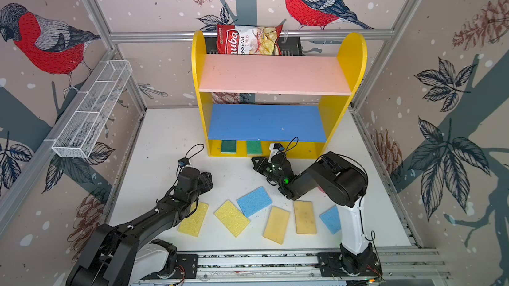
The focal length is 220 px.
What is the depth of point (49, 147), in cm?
62.9
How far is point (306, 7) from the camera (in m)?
0.89
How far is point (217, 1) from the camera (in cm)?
87.0
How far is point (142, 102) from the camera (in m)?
1.24
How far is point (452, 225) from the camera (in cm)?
71.4
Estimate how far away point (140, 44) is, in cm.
99.8
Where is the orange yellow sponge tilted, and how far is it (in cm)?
(275, 230), 81.6 cm
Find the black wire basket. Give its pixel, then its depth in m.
(287, 45), 0.928 m
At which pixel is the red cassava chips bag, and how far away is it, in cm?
(232, 39), 87.6 cm
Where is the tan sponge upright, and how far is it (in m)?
(304, 219), 0.837 m
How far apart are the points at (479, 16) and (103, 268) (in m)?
1.09
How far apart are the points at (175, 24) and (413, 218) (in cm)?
123.2
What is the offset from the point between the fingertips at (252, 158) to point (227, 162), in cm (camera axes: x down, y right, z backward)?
1.9, -11.2, -0.8
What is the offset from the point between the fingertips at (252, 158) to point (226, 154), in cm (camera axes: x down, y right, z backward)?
-1.6, -12.0, -2.5
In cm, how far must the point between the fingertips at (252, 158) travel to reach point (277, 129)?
17.3
